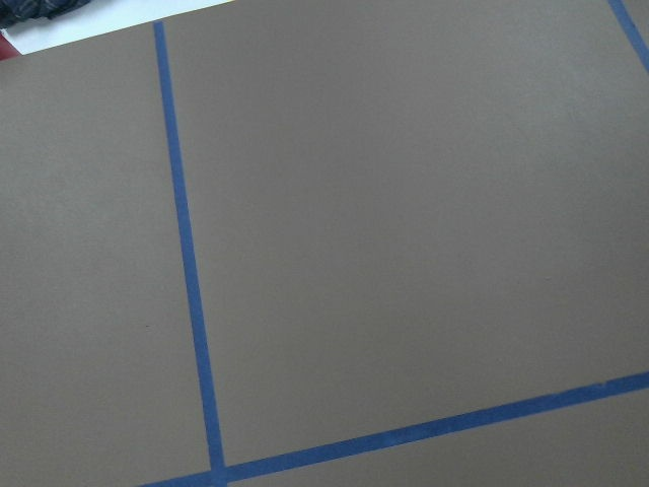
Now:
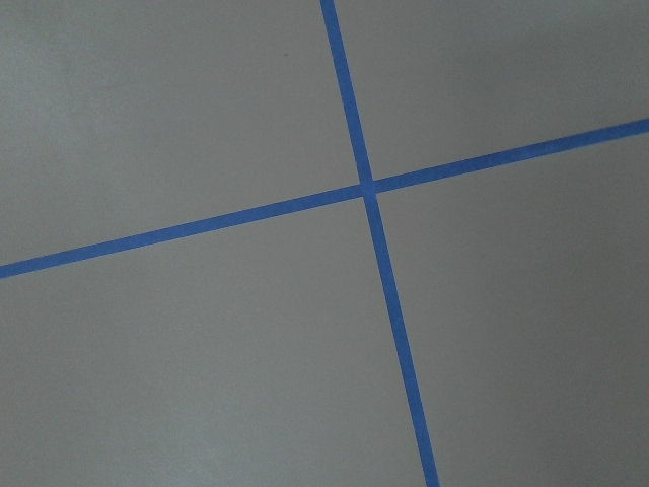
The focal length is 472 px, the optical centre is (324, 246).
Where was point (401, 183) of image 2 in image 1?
[255, 470]
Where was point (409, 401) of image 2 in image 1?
out of view
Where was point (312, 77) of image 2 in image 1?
[171, 350]
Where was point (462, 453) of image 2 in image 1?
out of view
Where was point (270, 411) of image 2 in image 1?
out of view
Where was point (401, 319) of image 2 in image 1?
out of view
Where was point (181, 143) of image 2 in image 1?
[29, 417]
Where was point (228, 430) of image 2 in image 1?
out of view
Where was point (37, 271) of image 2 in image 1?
out of view
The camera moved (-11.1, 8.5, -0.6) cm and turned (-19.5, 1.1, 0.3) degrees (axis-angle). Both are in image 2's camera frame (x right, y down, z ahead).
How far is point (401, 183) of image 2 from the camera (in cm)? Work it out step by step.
Same point in image 1: (255, 470)
Lens distortion: small
Without the rotation = (255, 470) rotated by (19.5, -1.1, -0.3) degrees = (253, 295)
Shift in x = 253 - 401 = -148 px
Pixels from centre = 253 - 324 = -71 px
Depth = (focal length · move right - pixels from centre · move ahead) / shift = (472 · (-11.1) - (-71) · (-0.6)) / (-148) = (-5239.2 - 42.6) / (-148) = -5281.8 / (-148) = 35.7 cm
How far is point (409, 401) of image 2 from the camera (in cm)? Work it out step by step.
Same point in image 1: out of view, so can't triangulate
Estimated depth ≈ 36.2 cm
